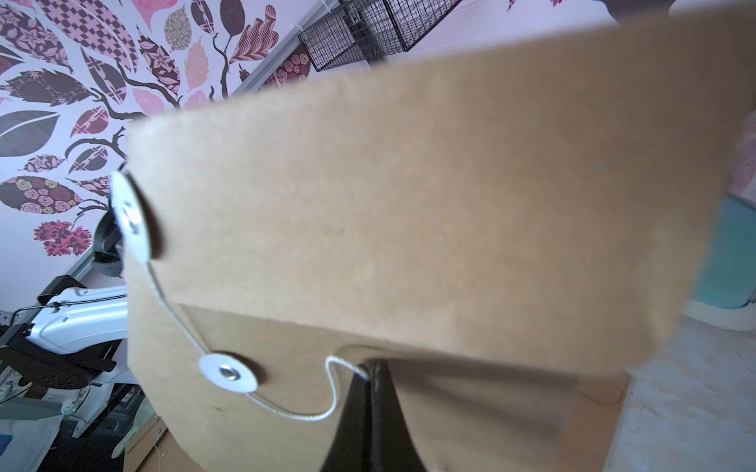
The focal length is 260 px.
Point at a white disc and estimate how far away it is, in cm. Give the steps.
Location: (221, 367)
Opposite edges: (199, 359), (257, 386)
Size in pixels = √((257 − 199)² + (386 − 359)²) = 64 px
Real size ≈ 2.8 cm
Distance from the camera = focal length × real size / size in pixels = 260 × 2.8 / 64 = 11.4 cm
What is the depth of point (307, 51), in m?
0.683
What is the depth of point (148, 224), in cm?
7.6
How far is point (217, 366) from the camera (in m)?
0.115
